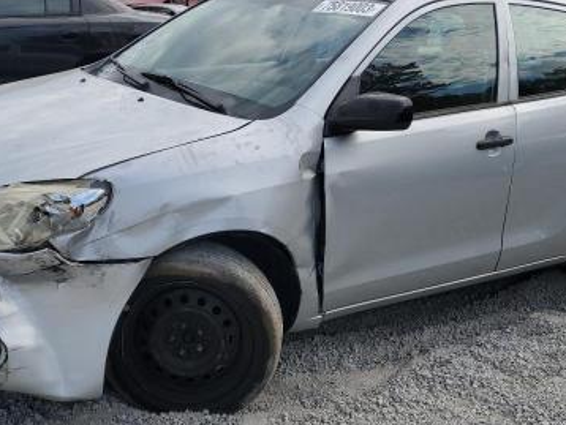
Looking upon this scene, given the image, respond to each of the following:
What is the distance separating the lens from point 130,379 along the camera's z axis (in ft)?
9.88

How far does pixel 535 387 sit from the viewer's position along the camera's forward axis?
3.64 metres

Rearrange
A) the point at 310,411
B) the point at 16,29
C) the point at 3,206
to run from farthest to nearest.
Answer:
the point at 16,29, the point at 310,411, the point at 3,206

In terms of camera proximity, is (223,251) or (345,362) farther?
(345,362)

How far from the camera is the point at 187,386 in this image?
3.09 meters

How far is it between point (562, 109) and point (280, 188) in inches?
68.0

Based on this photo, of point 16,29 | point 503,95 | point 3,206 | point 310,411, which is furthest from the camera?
point 16,29

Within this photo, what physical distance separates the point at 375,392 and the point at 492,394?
501 mm

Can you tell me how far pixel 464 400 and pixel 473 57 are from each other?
1.53 m

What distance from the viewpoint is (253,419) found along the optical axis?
10.4 feet

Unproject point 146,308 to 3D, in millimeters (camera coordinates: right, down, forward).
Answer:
(-475, 335, 2941)

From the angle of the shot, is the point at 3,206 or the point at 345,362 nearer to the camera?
the point at 3,206

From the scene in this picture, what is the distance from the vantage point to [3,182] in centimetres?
281

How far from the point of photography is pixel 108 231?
2762 millimetres

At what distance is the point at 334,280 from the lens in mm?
3378

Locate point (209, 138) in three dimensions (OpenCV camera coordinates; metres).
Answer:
(-0.27, -0.27, 3.07)

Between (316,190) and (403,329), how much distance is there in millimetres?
1206

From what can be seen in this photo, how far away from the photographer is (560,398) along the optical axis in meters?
3.57

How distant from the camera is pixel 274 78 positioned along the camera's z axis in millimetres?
3473

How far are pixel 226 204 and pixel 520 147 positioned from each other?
5.25 ft

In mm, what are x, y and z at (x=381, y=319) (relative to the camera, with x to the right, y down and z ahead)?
(491, 534, 4221)

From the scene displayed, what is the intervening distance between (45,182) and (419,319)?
2.17 meters
